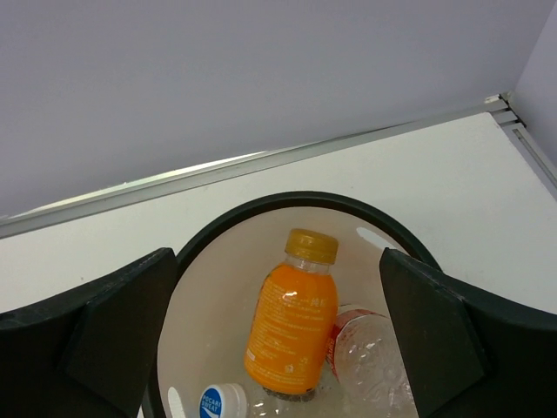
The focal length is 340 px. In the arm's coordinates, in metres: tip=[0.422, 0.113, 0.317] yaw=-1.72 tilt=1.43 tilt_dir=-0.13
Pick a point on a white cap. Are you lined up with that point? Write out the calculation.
White cap: at (216, 402)
Spot straight below the gripper: (311, 324)
Error right in the picture ≈ -0.069 m
Error up in the picture ≈ -0.049 m
Picture right, in the arm's axes = (cos(yaw), sin(yaw)) = (cos(-1.72), sin(-1.72)) = (-0.149, -0.989)
Picture up, in the arm's axes = (-sin(yaw), cos(yaw)) = (0.989, -0.149)
Move = error right · picture right + error up · picture up = -0.069 · (-0.149, -0.989) + (-0.049) · (0.989, -0.149) = (-0.038, 0.076) m
Goal = tip + move = (0.422, 0.113) + (-0.038, 0.076) = (0.384, 0.189) m
Length of the move = √((-0.038)² + 0.076²) = 0.085 m
Lined up (within 0.02 m)? 0.085 ≥ 0.02, so no
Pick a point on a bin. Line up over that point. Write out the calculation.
Bin: at (261, 204)
Spot straight below the gripper: (311, 324)
Error right in the picture ≈ -0.026 m
Error up in the picture ≈ 0.077 m
Picture right, in the arm's axes = (cos(yaw), sin(yaw)) = (cos(-1.72), sin(-1.72)) = (-0.149, -0.989)
Picture up, in the arm's axes = (-sin(yaw), cos(yaw)) = (0.989, -0.149)
Move = error right · picture right + error up · picture up = -0.026 · (-0.149, -0.989) + 0.077 · (0.989, -0.149) = (0.080, 0.014) m
Goal = tip + move = (0.422, 0.113) + (0.080, 0.014) = (0.502, 0.127) m
Length of the move = √(0.080² + 0.014²) = 0.081 m
Lined up already (within 0.02 m)? 0.081 ≥ 0.02, so no
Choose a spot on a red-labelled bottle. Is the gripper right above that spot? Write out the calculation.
Red-labelled bottle: at (370, 353)
Spot straight below the gripper: (311, 324)
Error right in the picture ≈ 0.039 m
Error up in the picture ≈ -0.021 m
Picture right, in the arm's axes = (cos(yaw), sin(yaw)) = (cos(-1.72), sin(-1.72)) = (-0.149, -0.989)
Picture up, in the arm's axes = (-sin(yaw), cos(yaw)) = (0.989, -0.149)
Move = error right · picture right + error up · picture up = 0.039 · (-0.149, -0.989) + (-0.021) · (0.989, -0.149) = (-0.027, -0.035) m
Goal = tip + move = (0.422, 0.113) + (-0.027, -0.035) = (0.395, 0.078) m
Length of the move = √((-0.027)² + (-0.035)²) = 0.044 m
Lined up (within 0.02 m)? 0.044 ≥ 0.02, so no
